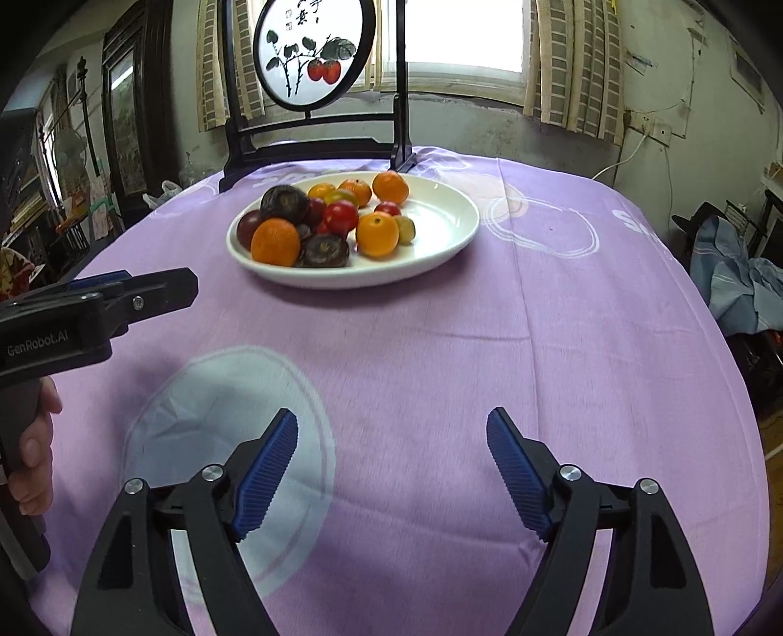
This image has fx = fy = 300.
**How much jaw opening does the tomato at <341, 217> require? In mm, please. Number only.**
28

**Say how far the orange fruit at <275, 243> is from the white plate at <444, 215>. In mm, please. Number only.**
188

